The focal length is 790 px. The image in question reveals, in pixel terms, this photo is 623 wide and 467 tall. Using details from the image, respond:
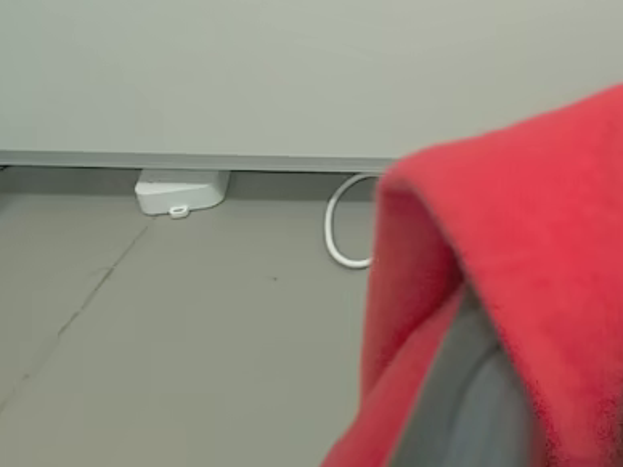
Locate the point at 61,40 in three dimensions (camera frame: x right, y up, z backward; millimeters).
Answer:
(-243, 198, -897)

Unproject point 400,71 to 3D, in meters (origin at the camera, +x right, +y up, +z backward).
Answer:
(0.082, 0.160, -0.787)

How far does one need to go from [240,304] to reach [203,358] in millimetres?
70

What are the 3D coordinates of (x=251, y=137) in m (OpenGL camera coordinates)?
(-0.062, 0.105, -0.908)

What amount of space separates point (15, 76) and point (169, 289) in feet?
0.91

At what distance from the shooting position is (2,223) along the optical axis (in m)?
1.06

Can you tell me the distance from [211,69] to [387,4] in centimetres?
20.9

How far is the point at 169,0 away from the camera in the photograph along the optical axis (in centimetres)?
81.9

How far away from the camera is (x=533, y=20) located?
69.9cm

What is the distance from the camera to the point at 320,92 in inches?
32.89

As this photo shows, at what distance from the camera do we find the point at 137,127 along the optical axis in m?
0.95

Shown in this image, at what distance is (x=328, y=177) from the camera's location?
99.6 cm

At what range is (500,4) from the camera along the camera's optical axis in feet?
2.29

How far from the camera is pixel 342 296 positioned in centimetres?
84.4

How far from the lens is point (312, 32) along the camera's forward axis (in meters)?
0.79

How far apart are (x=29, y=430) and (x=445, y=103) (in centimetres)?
46.7

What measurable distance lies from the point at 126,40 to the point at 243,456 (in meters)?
0.42

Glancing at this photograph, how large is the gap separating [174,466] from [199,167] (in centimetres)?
34.6
